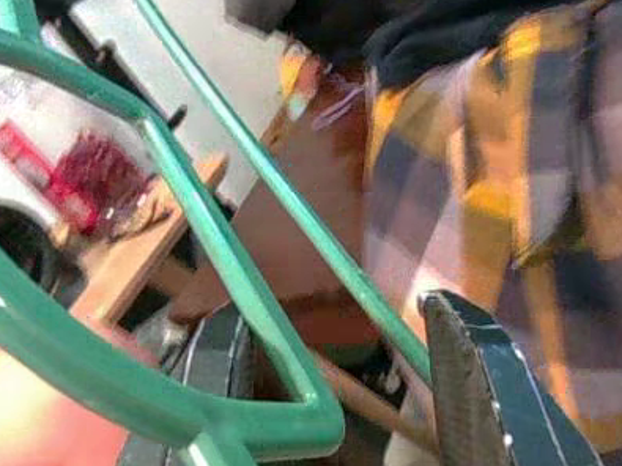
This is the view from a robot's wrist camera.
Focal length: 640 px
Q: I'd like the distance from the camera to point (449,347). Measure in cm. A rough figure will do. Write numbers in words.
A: Ten centimetres.
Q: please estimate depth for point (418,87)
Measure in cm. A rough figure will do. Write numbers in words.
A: Forty-three centimetres.
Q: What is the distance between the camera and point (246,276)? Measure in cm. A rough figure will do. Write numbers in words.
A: Eleven centimetres.
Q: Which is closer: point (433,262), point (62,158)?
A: Point (433,262).
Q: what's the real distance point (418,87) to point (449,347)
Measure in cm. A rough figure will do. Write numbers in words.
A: Thirty-six centimetres.
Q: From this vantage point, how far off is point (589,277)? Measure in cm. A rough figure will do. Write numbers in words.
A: Thirty-five centimetres.
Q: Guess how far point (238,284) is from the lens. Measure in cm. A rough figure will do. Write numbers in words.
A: Eleven centimetres.
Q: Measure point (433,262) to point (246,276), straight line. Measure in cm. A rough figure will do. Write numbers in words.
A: Thirty-four centimetres.
